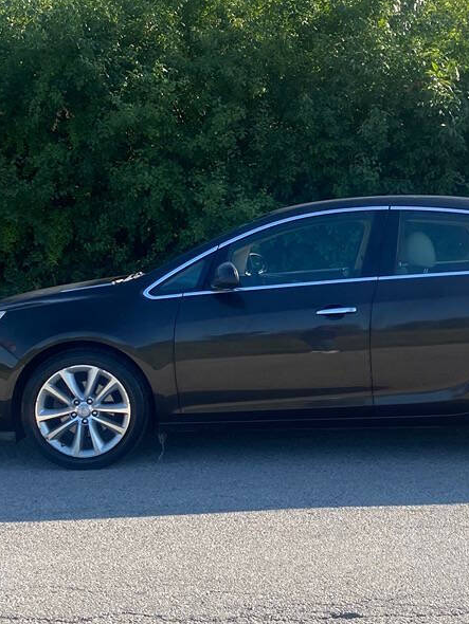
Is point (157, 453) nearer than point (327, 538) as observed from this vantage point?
No

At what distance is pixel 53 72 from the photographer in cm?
1157

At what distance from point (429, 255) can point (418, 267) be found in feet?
0.36

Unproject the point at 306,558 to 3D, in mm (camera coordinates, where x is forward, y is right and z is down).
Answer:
(5324, 343, 1176)

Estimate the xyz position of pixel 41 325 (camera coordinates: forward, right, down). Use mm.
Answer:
(7254, -1218, 86)

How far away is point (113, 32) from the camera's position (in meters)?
11.6

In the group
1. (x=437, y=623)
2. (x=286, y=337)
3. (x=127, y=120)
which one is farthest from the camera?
(x=127, y=120)

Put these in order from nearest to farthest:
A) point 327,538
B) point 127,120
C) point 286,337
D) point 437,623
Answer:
point 437,623
point 327,538
point 286,337
point 127,120

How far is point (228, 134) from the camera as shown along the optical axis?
37.4ft

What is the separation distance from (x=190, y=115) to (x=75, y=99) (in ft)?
3.89

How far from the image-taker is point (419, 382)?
278 inches

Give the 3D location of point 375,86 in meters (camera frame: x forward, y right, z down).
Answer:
(11.35, 1.42, -2.28)

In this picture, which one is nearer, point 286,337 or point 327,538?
point 327,538

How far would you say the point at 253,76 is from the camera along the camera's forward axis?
37.9ft

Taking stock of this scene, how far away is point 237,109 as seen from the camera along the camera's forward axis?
11.4 m

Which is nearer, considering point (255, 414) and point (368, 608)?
point (368, 608)

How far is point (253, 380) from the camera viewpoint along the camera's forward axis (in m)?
7.11

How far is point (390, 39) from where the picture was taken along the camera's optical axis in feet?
37.4

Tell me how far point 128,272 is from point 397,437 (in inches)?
190

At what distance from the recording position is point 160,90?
1128 cm

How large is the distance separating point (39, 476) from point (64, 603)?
2.33m

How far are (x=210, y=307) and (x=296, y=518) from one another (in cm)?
173

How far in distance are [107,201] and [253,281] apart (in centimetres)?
492
